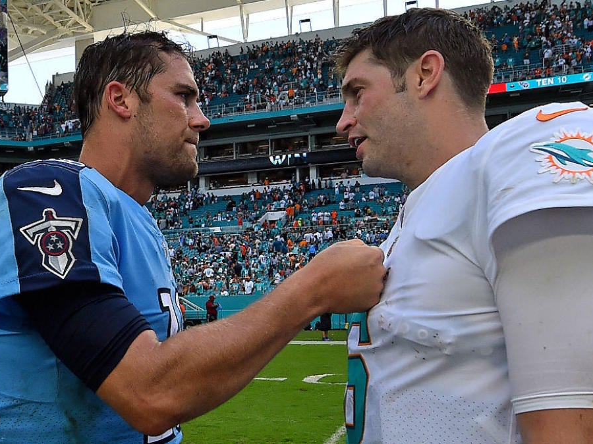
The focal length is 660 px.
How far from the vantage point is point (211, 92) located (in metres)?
43.8

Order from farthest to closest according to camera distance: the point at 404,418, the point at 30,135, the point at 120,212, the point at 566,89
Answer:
the point at 30,135 → the point at 566,89 → the point at 120,212 → the point at 404,418

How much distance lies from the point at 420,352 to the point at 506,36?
38.8 metres

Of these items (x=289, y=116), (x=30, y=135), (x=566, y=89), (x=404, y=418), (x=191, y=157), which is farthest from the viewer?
(x=30, y=135)

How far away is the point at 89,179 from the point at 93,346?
0.58 meters

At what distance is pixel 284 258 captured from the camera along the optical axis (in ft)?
96.3

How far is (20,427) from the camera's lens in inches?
75.8

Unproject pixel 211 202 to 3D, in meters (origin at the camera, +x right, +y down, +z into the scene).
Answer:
(-5.29, -1.18, 40.79)

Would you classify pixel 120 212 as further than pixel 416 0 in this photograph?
No

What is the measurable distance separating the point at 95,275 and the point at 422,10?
47.8 inches

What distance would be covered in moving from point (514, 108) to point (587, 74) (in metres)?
4.70

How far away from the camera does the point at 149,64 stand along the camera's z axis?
2.44 m

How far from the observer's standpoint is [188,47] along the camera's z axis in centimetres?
273

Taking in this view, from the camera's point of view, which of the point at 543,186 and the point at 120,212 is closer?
the point at 543,186

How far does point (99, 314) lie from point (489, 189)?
0.98 m

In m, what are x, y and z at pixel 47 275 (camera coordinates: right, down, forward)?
(-0.63, 0.14, 1.66)

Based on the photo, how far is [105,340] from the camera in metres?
1.60

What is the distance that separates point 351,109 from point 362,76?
0.38 feet

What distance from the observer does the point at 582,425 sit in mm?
1118

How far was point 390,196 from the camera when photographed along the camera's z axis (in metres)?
34.6

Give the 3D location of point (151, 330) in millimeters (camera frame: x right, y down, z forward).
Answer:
(-369, 278, 1681)

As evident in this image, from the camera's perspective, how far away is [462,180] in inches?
55.6

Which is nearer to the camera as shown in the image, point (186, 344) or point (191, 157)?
point (186, 344)
